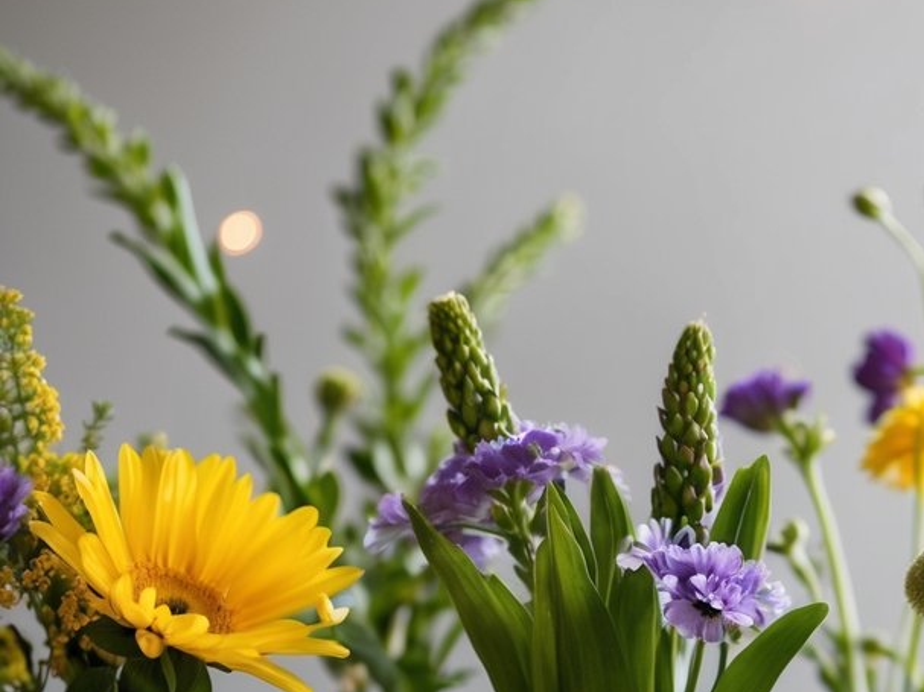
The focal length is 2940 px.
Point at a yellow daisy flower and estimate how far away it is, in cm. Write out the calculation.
Position in the image: (204, 561)
Opposite edges: (41, 493), (346, 651)
Apparent size = sqrt((346 - 41)^2 + (651 - 493)^2) = 343 px
Actual size: about 9.5 cm
Distance from the camera = focal length * actual size / apparent size = 2940 * 9.5 / 343 = 81.4 cm
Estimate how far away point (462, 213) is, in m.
1.110
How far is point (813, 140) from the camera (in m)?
1.113
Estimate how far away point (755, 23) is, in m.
1.112
